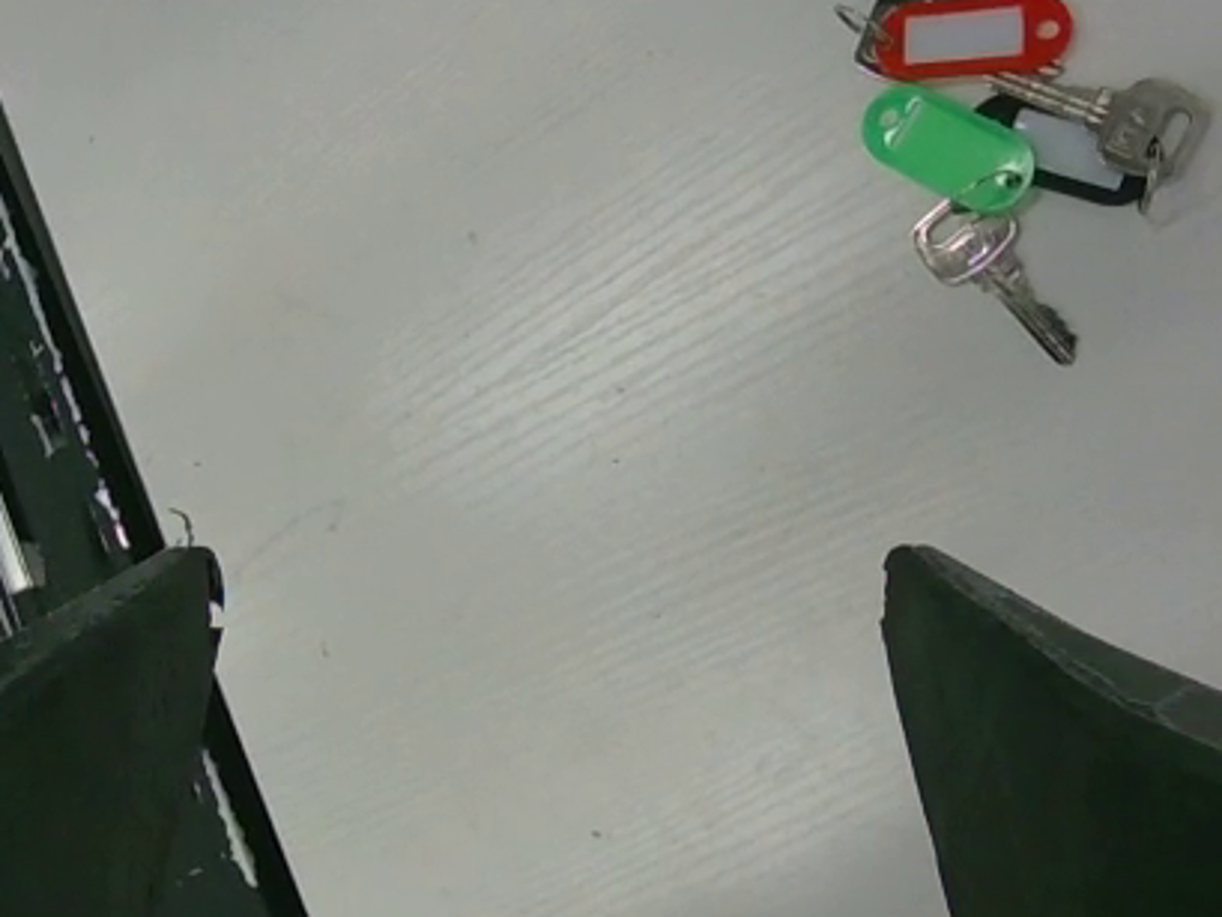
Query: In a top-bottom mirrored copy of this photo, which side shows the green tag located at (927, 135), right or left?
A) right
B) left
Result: A) right
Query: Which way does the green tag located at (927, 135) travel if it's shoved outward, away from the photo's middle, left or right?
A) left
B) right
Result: B) right
